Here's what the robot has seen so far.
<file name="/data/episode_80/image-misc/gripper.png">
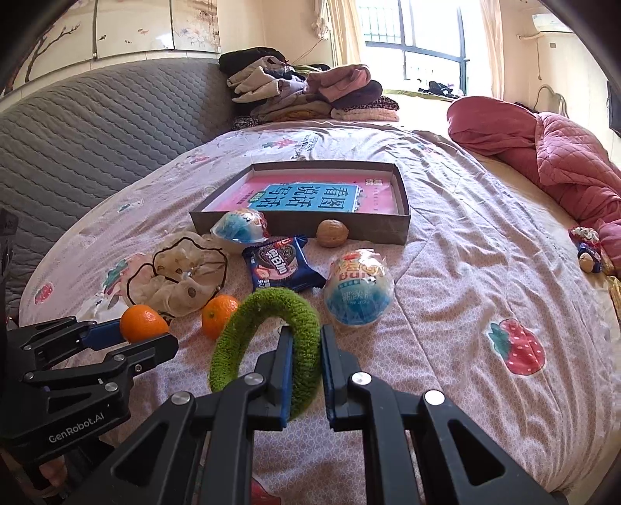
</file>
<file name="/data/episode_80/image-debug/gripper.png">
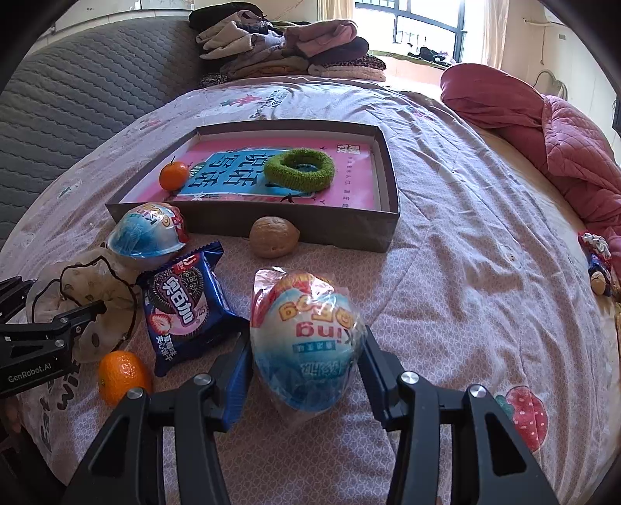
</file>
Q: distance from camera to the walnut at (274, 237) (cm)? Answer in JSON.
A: {"estimate_cm": 15.7}
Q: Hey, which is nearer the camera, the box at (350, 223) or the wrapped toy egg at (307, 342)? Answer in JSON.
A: {"estimate": "wrapped toy egg"}
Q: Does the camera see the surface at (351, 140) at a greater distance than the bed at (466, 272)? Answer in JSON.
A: {"estimate": true}
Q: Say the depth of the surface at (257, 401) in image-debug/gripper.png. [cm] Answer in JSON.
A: {"estimate_cm": 11.2}
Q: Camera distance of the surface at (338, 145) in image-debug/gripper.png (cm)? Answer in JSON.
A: {"estimate_cm": 30.0}
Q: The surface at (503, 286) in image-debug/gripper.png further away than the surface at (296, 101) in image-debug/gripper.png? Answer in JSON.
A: {"estimate": false}
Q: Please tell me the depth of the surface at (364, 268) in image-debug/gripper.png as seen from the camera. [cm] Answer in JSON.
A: {"estimate_cm": 16.9}
